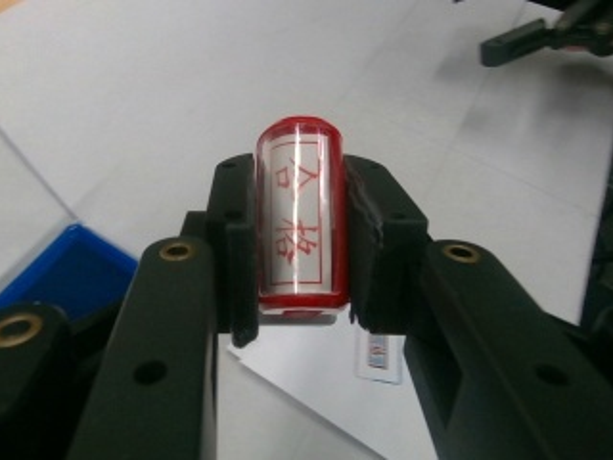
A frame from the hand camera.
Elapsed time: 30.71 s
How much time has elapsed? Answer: 30.71 s
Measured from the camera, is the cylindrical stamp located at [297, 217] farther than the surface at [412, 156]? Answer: no
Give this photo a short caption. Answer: Gripper holding a labelled red cylinder
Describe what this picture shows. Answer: A black robotic gripper holds a small red cylindrical object with a white label above a light-coloured surface, with a blue object and white paper nearby.
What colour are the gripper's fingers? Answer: The gripper's fingers are black.
